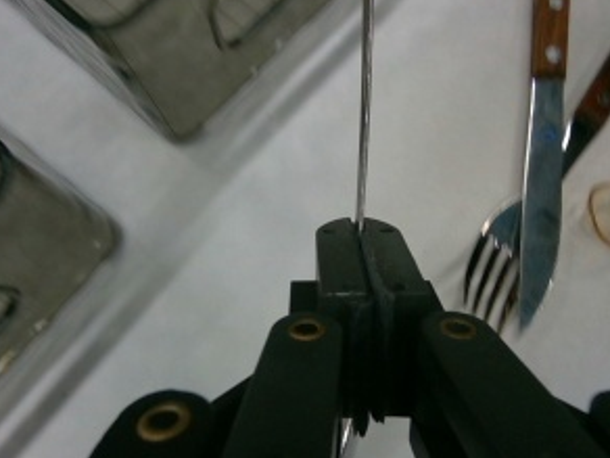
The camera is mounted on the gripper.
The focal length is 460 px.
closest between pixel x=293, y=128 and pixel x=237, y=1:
pixel x=237, y=1
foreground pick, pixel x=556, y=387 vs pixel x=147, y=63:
pixel x=147, y=63
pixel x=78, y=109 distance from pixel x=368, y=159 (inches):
5
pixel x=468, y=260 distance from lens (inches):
7
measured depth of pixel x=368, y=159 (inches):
8
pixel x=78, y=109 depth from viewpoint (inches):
8
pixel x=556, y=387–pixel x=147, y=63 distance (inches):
7
